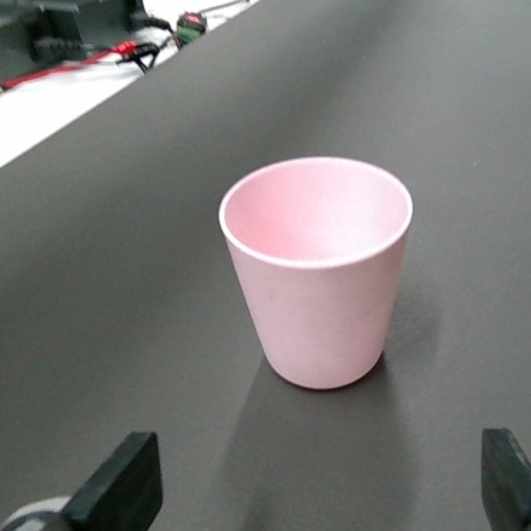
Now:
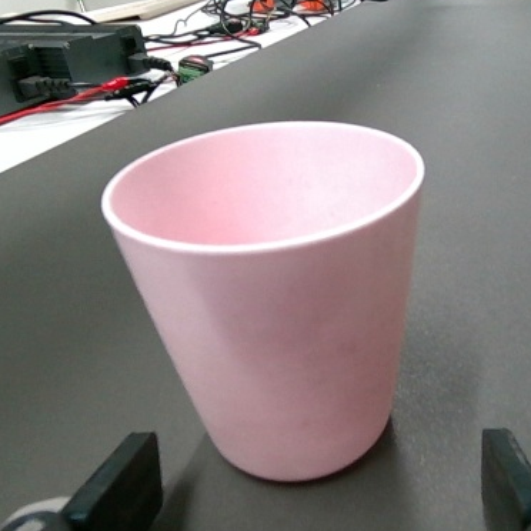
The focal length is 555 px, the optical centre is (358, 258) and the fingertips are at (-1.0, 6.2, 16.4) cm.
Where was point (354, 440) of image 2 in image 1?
[360, 367]
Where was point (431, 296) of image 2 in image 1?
[409, 265]
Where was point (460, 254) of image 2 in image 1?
[430, 231]
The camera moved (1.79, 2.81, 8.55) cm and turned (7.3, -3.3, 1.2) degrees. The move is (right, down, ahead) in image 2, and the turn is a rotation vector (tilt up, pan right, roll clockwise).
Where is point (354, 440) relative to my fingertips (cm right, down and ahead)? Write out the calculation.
Same point in image 1: (360, 367)
Lens distortion: small
Corrected for the turn = (360, 367) rotated by (-7.3, 3.3, -1.2) degrees = (396, 443)
Shift in x = 396 - 354 = 42 px
Pixels from centre = 396 - 358 = 38 px
Depth = (focal length * move right - pixels from centre * move ahead) / shift = (555 * 1.79 - 38 * 8.55) / 42 = (993.45 - 324.9) / 42 = 668.55 / 42 = 15.9 cm
Right of the camera = (x - centre x) * depth / focal length = (354 - 358) * 15.9 / 555 = -0.1 cm
Down from the camera = (y - centre y) * depth / focal length = (440 - 258) * 15.9 / 555 = 5.2 cm
Offset = (right, down, depth) - fingertips = (-0.1, 5.2, 15.9) - (-1.0, 6.2, 16.4) = (0.9, -1.0, -0.5) cm
Would closing now pinch that exact spot? maybe
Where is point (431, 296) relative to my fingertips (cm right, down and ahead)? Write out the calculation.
Same point in image 1: (409, 265)
Lens distortion: small
Corrected for the turn = (409, 265) rotated by (-7.3, 3.3, -1.2) degrees = (443, 335)
Shift in y = 335 - 296 = 39 px
Pixels from centre = 335 - 258 = 77 px
Depth = (focal length * move down - pixels from centre * move ahead) / shift = (555 * 2.81 - 77 * 8.55) / 39 = (1559.55 - 658.35) / 39 = 901.2 / 39 = 23.1 cm
Right of the camera = (x - centre x) * depth / focal length = (431 - 358) * 23.1 / 555 = 3.0 cm
Down from the camera = (y - centre y) * depth / focal length = (296 - 258) * 23.1 / 555 = 1.6 cm
Offset = (right, down, depth) - fingertips = (3.0, 1.6, 23.1) - (-1.0, 6.2, 16.4) = (4.0, -4.6, 6.7) cm
Would closing now pinch that exact spot? no
